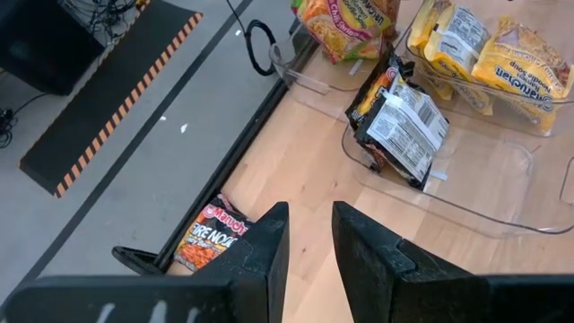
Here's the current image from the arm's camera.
how much do we translate the arm in the plane normal to the approach direction to target the red packet near x=208, y=244
Measure in inches. left by 5.1 inches, down by 7.8 inches
Estimate depth: the red packet near x=208, y=244. Measure in inches. 16.6 inches
